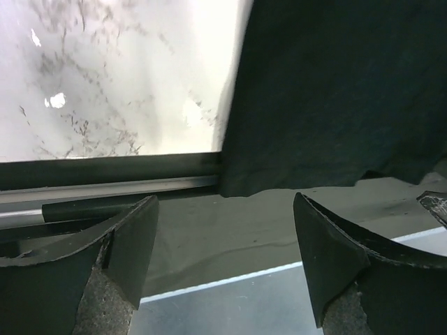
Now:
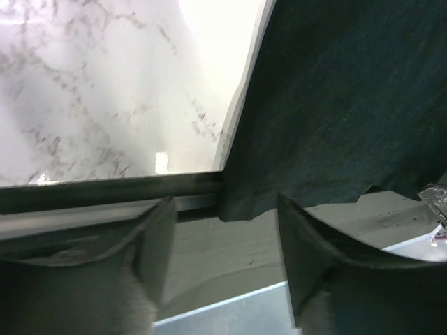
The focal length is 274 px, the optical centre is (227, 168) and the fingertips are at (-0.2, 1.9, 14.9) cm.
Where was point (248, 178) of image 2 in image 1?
[243, 158]
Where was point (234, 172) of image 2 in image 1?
[229, 152]
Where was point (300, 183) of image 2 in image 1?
[293, 164]
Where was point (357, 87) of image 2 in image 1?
[335, 76]
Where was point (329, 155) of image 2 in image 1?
[318, 138]
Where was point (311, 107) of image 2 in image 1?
[293, 95]
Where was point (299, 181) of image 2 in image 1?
[292, 163]
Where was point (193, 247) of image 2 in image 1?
[200, 221]
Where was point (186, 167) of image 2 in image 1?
[188, 147]
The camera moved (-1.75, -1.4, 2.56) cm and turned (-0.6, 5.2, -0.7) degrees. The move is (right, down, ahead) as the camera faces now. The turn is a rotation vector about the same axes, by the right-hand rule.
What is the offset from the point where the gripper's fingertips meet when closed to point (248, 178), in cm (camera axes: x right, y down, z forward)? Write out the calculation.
Same point in image 1: (243, 158)
Lens distortion: small
Corrected for the turn = (243, 158) rotated by (0.6, -5.2, 0.7) degrees = (218, 155)
Parallax in x = 218 - 248 = -30 px
Pixels from centre = 218 - 227 = -9 px
Depth = (focal length * move right - pixels from centre * move ahead) / parallax = (274 * (-1.75) - (-9) * 2.56) / (-30) = (-479.5 - (-23.04)) / (-30) = -456.46 / (-30) = 15.2 cm
Right of the camera = (x - centre x) * depth / focal length = (248 - 227) * 15.2 / 274 = 1.2 cm
Down from the camera = (y - centre y) * depth / focal length = (178 - 168) * 15.2 / 274 = 0.6 cm
From the fingertips = (right, down, depth) - fingertips = (1.2, 0.6, 15.2) - (-0.2, 1.9, 14.9) = (1.4, -1.3, 0.3) cm
Would the fingertips close on that exact spot? maybe
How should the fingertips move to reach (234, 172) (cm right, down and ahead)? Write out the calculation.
Same point in image 1: (229, 152)
Lens distortion: small
Corrected for the turn = (229, 152) rotated by (0.6, -5.2, 0.7) degrees = (204, 149)
Parallax in x = 204 - 234 = -30 px
Pixels from centre = 204 - 227 = -23 px
Depth = (focal length * move right - pixels from centre * move ahead) / parallax = (274 * (-1.75) - (-23) * 2.56) / (-30) = (-479.5 - (-58.88)) / (-30) = -420.62 / (-30) = 14.0 cm
Right of the camera = (x - centre x) * depth / focal length = (234 - 227) * 14.0 / 274 = 0.4 cm
Down from the camera = (y - centre y) * depth / focal length = (172 - 168) * 14.0 / 274 = 0.2 cm
From the fingertips = (right, down, depth) - fingertips = (0.4, 0.2, 14.0) - (-0.2, 1.9, 14.9) = (0.6, -1.7, -0.9) cm
Would the fingertips close on that exact spot? maybe
